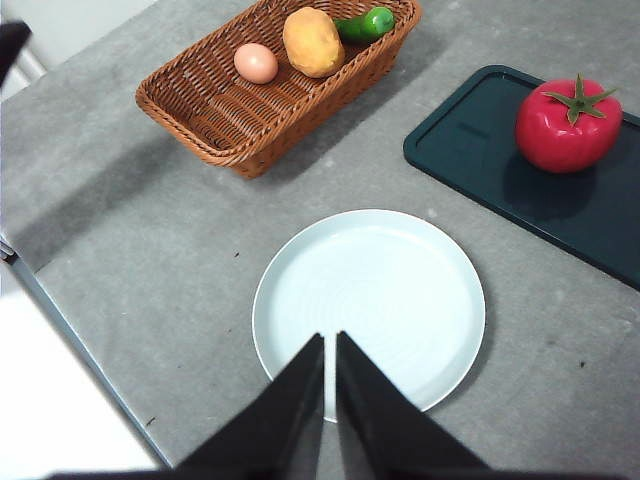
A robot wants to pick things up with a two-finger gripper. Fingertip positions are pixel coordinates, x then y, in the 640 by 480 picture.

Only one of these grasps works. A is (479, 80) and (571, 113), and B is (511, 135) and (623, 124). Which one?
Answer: B

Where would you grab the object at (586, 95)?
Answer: [[510, 117], [623, 138]]

